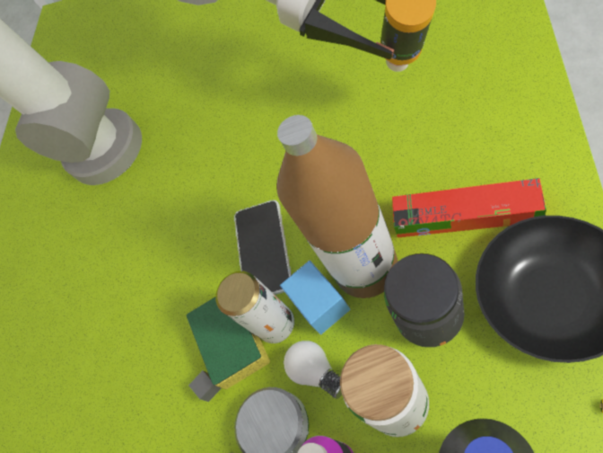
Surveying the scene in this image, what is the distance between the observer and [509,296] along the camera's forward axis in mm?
625

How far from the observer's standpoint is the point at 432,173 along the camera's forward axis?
734 millimetres

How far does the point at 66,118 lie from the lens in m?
0.80

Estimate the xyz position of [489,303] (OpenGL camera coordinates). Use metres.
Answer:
(0.220, -0.090, -0.608)

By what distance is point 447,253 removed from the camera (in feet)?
2.22

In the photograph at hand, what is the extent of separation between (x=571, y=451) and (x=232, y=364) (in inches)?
15.43

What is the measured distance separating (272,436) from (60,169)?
0.63 m

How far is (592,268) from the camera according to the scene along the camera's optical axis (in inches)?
23.81

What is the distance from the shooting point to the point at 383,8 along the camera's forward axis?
0.90 m

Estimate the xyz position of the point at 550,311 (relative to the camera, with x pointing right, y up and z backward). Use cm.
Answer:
(29.1, -9.9, -60.4)

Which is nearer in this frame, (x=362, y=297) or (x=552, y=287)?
(x=552, y=287)

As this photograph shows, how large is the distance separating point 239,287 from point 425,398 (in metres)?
0.24

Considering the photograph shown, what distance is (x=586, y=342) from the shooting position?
22.30 inches

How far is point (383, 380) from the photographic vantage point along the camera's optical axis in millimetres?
487

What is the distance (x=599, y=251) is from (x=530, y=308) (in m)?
0.10

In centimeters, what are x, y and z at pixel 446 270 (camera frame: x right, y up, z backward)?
(15.5, -4.8, -55.8)

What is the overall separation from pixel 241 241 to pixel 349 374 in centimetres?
32.3

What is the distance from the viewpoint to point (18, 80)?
74.0 centimetres

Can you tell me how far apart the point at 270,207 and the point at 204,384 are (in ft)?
0.87
